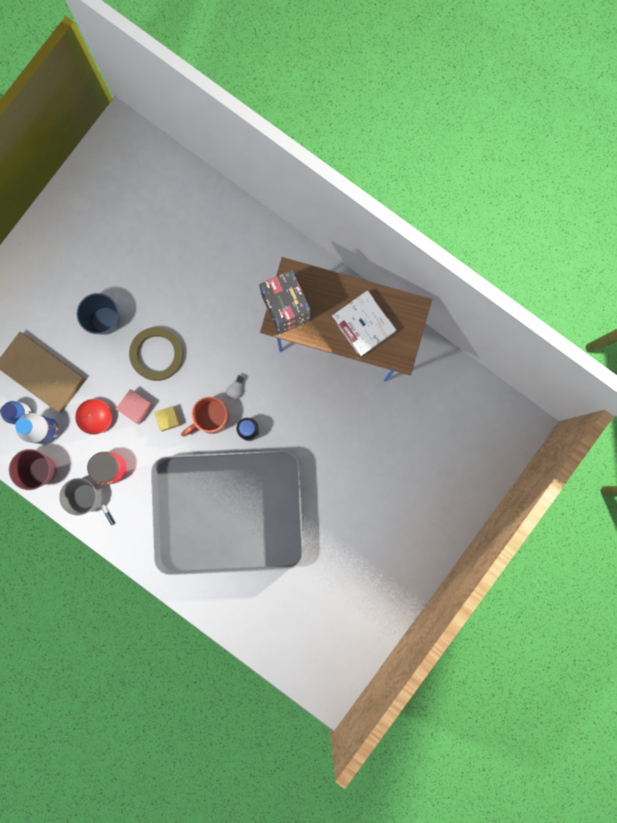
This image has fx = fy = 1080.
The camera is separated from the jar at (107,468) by 2.11 m.
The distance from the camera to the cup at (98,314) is 2.23 m.
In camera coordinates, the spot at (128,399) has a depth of 2.17 m.
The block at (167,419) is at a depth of 2.18 m.
